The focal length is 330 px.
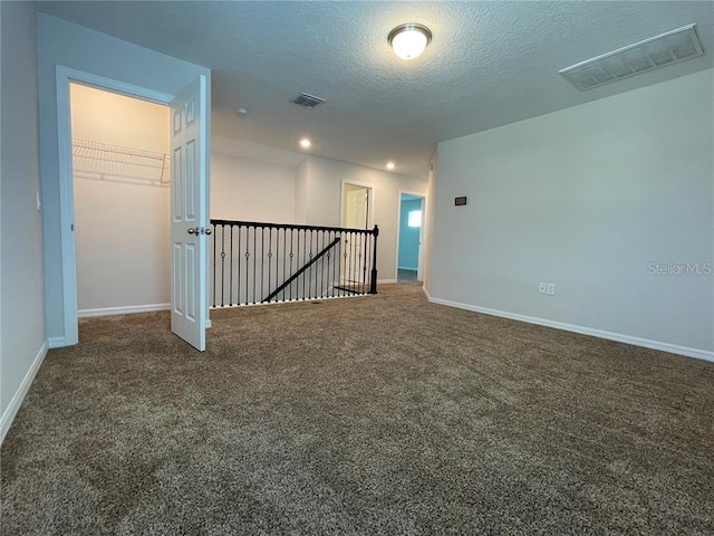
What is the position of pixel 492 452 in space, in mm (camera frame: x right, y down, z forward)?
(567, 772, 1360)

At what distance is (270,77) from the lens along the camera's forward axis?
2.95 metres

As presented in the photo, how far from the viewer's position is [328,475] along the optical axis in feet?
3.93

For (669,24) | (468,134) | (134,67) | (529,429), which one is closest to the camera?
(529,429)

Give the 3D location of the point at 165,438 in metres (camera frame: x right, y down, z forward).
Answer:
(-0.81, 0.72, 1.38)

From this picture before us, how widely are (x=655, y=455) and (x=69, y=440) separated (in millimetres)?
2454

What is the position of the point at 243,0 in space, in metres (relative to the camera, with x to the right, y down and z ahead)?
(-0.70, -1.66, 2.02)

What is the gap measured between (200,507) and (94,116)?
12.7ft

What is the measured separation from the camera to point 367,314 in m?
3.84

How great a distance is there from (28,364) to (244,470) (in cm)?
155

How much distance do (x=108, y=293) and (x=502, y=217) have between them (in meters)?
4.51

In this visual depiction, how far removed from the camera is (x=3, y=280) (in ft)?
4.69

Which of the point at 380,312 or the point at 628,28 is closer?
the point at 628,28

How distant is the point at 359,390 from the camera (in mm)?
1888

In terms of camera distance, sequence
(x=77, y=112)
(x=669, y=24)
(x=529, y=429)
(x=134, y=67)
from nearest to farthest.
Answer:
1. (x=529, y=429)
2. (x=669, y=24)
3. (x=134, y=67)
4. (x=77, y=112)

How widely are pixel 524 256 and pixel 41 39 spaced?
4.65 meters

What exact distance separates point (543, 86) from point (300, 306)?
11.3 feet

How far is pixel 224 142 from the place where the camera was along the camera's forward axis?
5.02m

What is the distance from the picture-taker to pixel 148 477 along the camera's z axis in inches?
45.3

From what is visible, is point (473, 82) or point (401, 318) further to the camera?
point (401, 318)

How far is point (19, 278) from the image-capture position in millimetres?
1688

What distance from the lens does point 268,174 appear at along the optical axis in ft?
20.2
